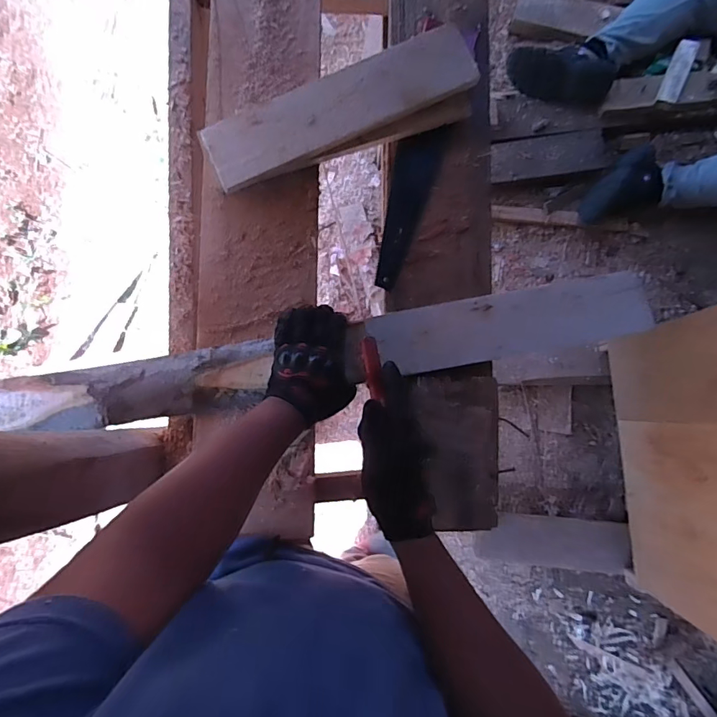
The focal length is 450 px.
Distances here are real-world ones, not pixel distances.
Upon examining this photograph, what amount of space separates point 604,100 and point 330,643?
5.100 ft

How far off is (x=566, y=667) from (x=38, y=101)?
292.9cm

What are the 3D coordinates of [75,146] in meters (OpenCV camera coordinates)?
(-1.278, -0.956, 2.031)

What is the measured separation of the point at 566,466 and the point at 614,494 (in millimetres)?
146

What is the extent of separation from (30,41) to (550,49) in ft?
7.543

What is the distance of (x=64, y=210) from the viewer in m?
2.017

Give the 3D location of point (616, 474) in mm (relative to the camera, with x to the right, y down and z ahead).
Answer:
(709, 318, 1235)

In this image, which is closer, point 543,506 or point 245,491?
point 245,491

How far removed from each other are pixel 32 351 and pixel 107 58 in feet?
4.600

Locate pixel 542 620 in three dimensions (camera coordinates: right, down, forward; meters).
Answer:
(0.491, 0.700, 1.202)

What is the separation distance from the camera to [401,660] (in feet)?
1.169

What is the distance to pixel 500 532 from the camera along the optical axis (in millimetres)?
1225

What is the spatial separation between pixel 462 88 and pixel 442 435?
481 mm

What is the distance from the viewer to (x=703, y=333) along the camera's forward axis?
812 millimetres

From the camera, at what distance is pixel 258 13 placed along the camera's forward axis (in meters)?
0.682

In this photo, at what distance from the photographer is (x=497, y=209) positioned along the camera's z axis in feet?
4.438

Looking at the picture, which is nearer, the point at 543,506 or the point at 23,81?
the point at 543,506

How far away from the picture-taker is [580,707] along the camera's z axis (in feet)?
3.791

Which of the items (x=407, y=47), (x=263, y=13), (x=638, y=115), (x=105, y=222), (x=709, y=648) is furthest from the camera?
(x=105, y=222)

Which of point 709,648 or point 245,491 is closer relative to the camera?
point 245,491

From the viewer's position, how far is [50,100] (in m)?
2.053

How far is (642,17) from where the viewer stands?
49.17 inches

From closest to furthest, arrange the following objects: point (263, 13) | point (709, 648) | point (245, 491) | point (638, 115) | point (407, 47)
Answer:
1. point (245, 491)
2. point (407, 47)
3. point (263, 13)
4. point (709, 648)
5. point (638, 115)
